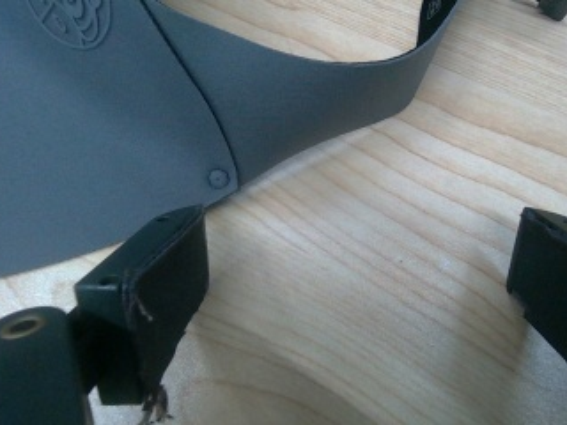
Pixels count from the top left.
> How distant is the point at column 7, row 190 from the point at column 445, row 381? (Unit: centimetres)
about 12.9 centimetres
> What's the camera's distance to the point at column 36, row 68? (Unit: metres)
about 0.103 metres
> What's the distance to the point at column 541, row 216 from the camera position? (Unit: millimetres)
about 76 millimetres
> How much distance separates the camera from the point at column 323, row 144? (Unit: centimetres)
about 12.4 centimetres
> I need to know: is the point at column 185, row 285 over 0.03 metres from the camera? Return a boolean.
true
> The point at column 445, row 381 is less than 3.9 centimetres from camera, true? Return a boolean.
false
